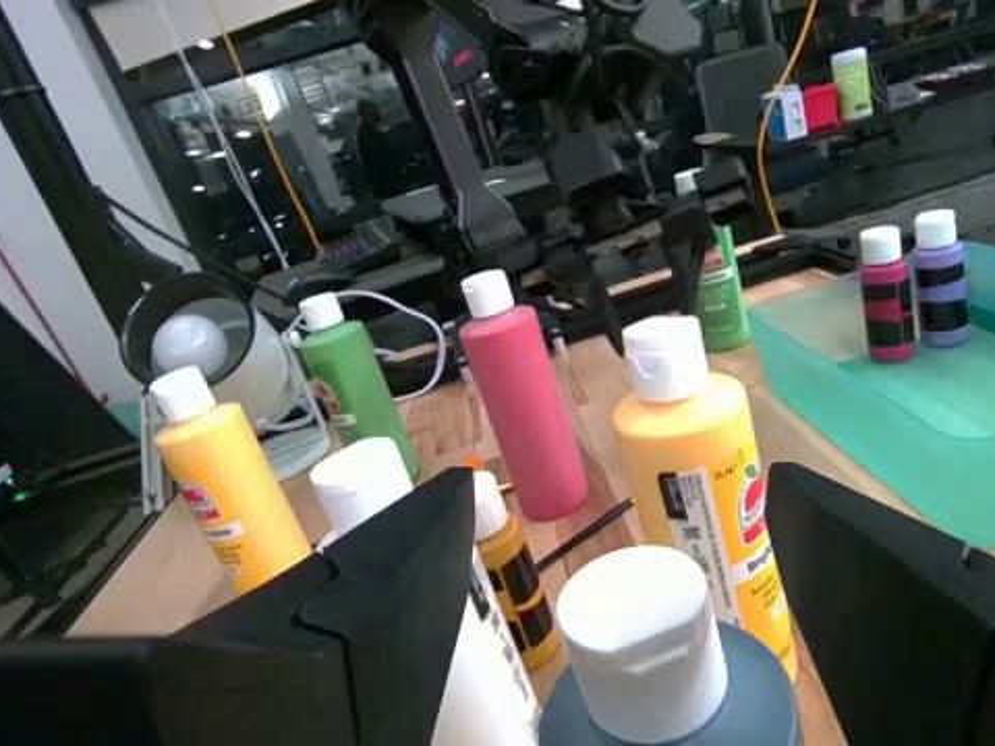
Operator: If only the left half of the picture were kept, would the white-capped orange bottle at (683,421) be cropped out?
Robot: Yes
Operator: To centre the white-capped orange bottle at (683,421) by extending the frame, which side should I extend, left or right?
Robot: Right
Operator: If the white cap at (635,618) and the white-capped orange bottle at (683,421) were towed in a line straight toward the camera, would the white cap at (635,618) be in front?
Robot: Yes
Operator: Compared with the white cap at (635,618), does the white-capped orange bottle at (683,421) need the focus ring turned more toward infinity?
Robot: Yes
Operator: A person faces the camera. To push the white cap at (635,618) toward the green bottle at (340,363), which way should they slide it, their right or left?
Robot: Right
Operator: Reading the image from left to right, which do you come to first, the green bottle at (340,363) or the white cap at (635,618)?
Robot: The green bottle
